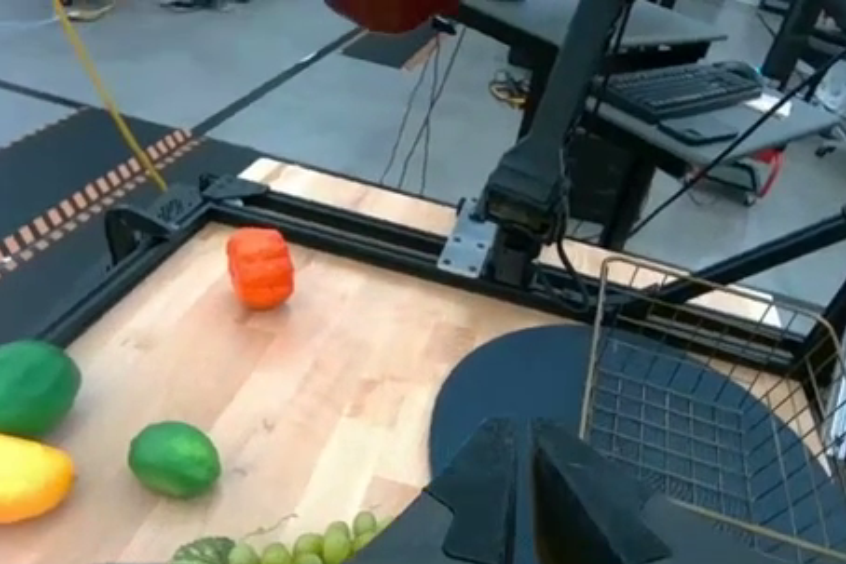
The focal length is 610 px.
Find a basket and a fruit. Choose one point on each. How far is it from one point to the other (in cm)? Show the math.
Basket: pixel (742, 438), depth ~ 59.5 cm
Fruit: pixel (17, 384), depth ~ 42.5 cm
Offset in the image plane ~ 59.7 cm
Depth offset = 59.5 - 42.5 = 17.0 cm
Total distance = sqrt(offset in the image plane**2 + depth offset**2) = sqrt(59.7**2 + 17.0**2) = 62.1 cm
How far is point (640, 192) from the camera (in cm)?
165.7
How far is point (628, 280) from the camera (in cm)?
78.2
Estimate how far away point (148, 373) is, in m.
0.53
